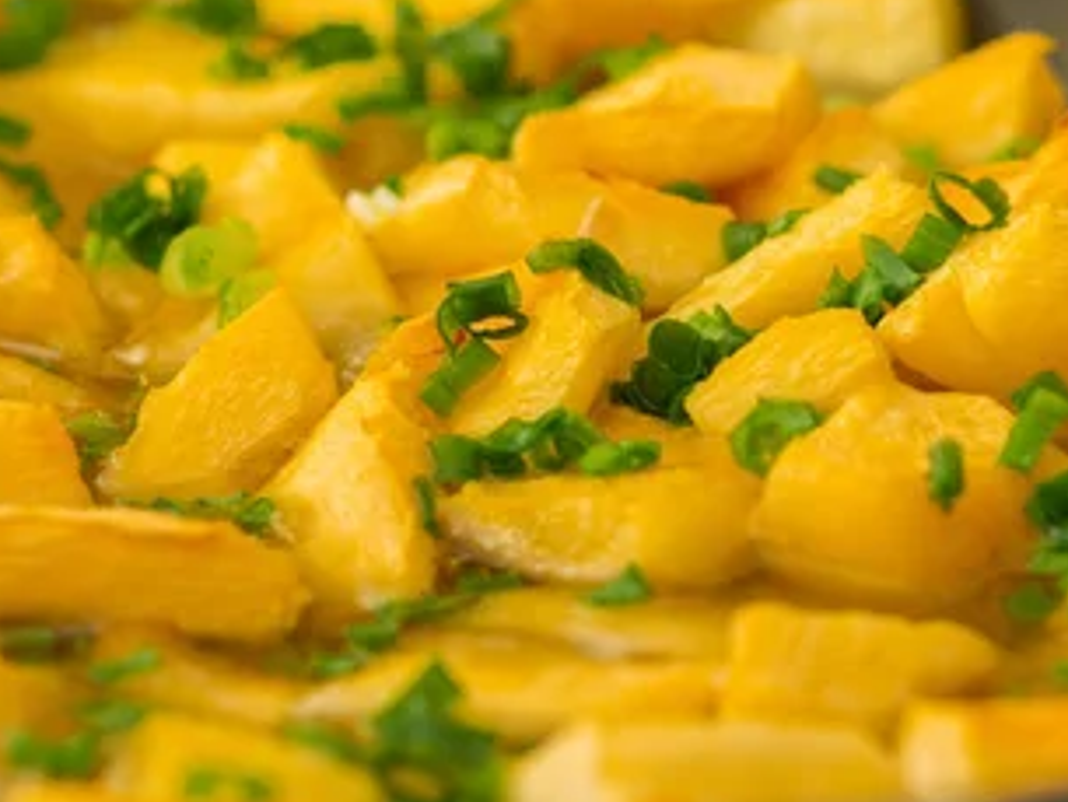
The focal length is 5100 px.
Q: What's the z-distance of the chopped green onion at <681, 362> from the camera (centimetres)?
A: The chopped green onion at <681, 362> sits about 48.4 centimetres away.
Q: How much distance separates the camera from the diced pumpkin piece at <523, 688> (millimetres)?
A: Around 419 millimetres.
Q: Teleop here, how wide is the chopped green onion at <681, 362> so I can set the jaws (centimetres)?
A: I'd put it at 0.7 centimetres.
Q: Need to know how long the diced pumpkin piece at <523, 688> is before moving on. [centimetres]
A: I make the diced pumpkin piece at <523, 688> about 3.2 centimetres.
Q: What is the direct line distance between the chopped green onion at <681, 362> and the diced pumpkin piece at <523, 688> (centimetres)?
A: 7.1 centimetres
